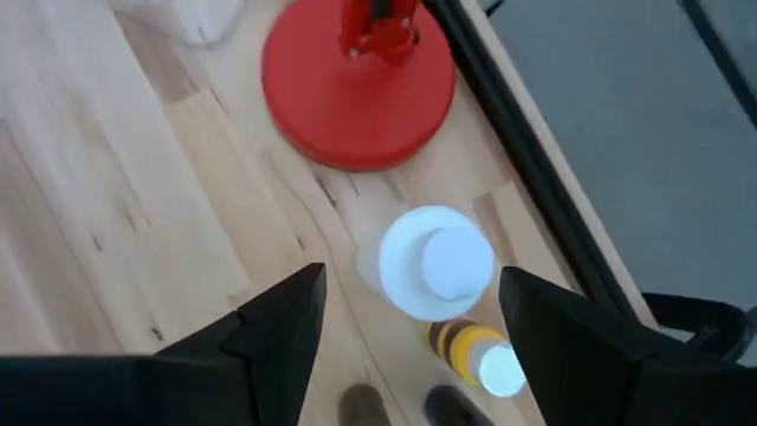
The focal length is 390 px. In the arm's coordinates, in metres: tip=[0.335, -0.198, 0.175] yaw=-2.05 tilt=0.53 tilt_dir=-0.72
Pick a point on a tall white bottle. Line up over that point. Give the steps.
Tall white bottle: at (437, 263)
Where the gripper would land: (386, 278)
Gap right in the picture ≈ 0.016 m
Gap up in the picture ≈ 0.006 m
Picture right, in the arm's axes = (cos(yaw), sin(yaw)) = (cos(-2.05), sin(-2.05)) = (-0.461, -0.887)
Picture up, in the arm's axes = (-sin(yaw), cos(yaw)) = (0.887, -0.461)
Move = gap right * picture right + gap up * picture up = 0.016 * (-0.461, -0.887) + 0.006 * (0.887, -0.461) = (-0.002, -0.017) m
Goal = tip + move = (0.335, -0.198) + (-0.002, -0.017) = (0.333, -0.215) m
Distance to move = sqrt((-0.002)^2 + (-0.017)^2) = 0.017 m
Lined up before the move (within 0.02 m)? 0.017 < 0.02, so yes
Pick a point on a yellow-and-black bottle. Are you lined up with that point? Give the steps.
Yellow-and-black bottle: at (474, 348)
Where the gripper would land: (386, 278)
Gap right in the picture ≈ 0.059 m
Gap up in the picture ≈ -0.039 m
Picture right, in the arm's axes = (cos(yaw), sin(yaw)) = (cos(-2.05), sin(-2.05)) = (-0.461, -0.887)
Picture up, in the arm's axes = (-sin(yaw), cos(yaw)) = (0.887, -0.461)
Move = gap right * picture right + gap up * picture up = 0.059 * (-0.461, -0.887) + (-0.039) * (0.887, -0.461) = (-0.062, -0.034) m
Goal = tip + move = (0.335, -0.198) + (-0.062, -0.034) = (0.273, -0.232) m
Distance to move = sqrt((-0.062)^2 + (-0.034)^2) = 0.071 m
Lined up (within 0.02 m)? 0.071 >= 0.02, so no
